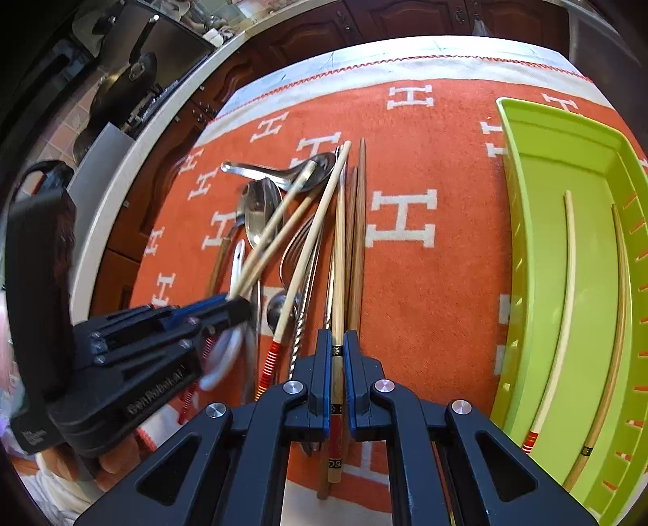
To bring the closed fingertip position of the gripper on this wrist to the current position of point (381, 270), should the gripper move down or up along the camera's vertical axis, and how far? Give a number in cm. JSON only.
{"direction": "up", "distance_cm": 4.1}

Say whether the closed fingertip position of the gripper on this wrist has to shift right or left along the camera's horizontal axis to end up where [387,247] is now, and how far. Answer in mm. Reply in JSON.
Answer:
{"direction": "right", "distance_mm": 32}

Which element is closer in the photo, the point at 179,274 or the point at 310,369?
the point at 310,369

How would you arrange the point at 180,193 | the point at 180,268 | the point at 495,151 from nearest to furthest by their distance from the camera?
the point at 495,151
the point at 180,268
the point at 180,193

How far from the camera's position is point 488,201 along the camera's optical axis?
5.38 inches

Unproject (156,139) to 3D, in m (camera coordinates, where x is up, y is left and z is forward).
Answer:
(0.290, 0.377, 0.358)

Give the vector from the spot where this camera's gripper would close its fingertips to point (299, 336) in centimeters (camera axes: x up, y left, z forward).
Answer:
(0.0, 2.4, 2.3)

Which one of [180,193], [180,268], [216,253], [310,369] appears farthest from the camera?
[180,193]

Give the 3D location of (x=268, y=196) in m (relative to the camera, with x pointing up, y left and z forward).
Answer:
(0.064, 0.053, 0.184)

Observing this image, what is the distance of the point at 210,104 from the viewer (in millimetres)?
482

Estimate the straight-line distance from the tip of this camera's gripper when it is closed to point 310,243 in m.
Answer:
0.067

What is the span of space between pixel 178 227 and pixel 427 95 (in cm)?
33.3

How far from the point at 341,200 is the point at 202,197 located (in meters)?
0.209

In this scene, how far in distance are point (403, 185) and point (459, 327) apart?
0.104 metres

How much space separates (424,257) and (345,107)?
193 millimetres

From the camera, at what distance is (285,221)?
186mm

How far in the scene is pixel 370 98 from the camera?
213 millimetres

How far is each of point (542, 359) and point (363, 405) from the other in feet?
0.349

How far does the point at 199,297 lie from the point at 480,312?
23.2cm

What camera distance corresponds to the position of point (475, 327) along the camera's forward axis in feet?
0.393

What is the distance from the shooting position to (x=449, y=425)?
6.0 cm

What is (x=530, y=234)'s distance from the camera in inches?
3.12

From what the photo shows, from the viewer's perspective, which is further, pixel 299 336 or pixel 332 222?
pixel 332 222

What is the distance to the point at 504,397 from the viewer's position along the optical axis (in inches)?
3.38

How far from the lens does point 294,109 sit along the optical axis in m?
0.259

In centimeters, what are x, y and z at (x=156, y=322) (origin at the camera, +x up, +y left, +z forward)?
(-3.1, 12.2, 13.5)

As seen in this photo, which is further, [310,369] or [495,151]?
[495,151]
